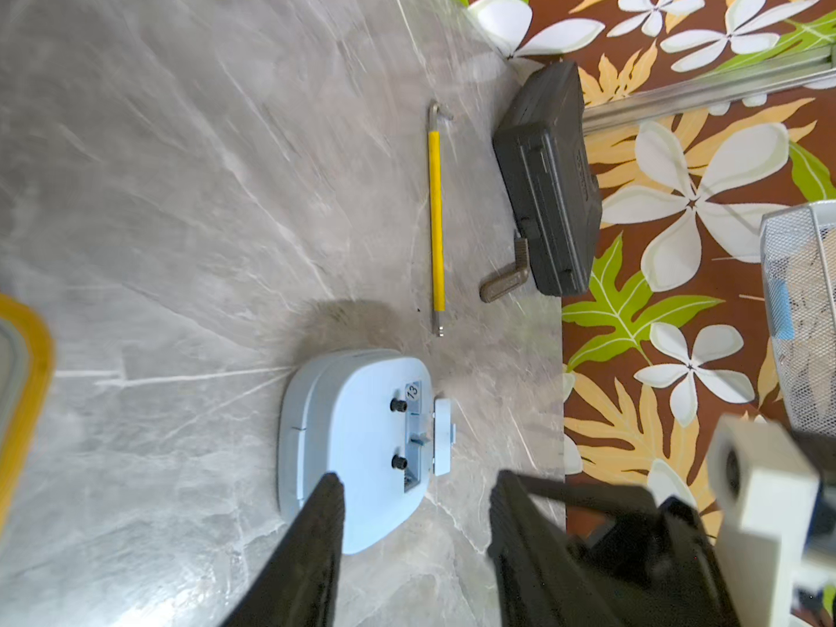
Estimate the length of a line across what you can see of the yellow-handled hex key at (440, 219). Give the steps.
Actual size: about 18.5 cm
Edges: (440, 108), (440, 336)
Size in pixels = 336 - 108 = 228 px
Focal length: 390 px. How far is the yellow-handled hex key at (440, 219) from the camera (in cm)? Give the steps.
Depth = focal length * actual size / size in pixels = 390 * 18.5 / 228 = 31.6 cm
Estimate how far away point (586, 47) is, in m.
0.51
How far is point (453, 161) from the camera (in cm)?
36.4
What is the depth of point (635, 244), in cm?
64.7
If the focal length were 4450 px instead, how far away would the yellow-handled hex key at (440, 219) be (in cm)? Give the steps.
Depth = focal length * actual size / size in pixels = 4450 * 18.5 / 228 = 361.1 cm
